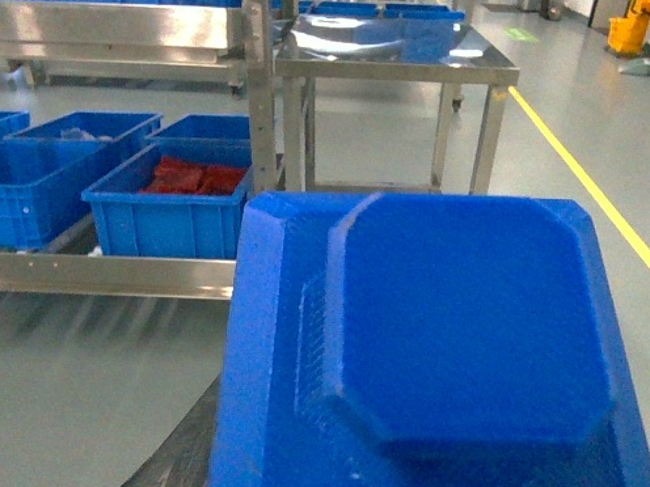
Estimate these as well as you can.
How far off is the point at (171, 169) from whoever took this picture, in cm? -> 158.7cm
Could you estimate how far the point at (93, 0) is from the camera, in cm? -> 95.7cm
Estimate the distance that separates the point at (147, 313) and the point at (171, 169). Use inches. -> 17.6in
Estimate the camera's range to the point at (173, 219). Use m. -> 1.240m
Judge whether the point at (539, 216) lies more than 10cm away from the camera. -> no
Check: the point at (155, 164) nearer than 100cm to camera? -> no
